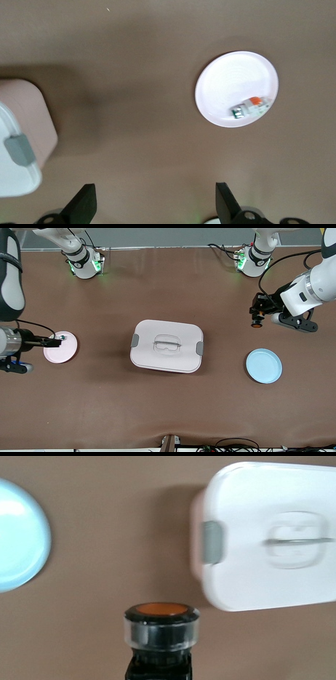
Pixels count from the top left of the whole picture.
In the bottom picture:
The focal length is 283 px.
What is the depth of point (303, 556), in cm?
49.4
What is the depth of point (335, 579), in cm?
53.0
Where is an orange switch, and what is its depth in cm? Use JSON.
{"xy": [161, 635], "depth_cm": 12.0}
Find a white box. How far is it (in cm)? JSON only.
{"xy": [284, 533], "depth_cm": 47.0}
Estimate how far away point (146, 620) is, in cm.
12.3
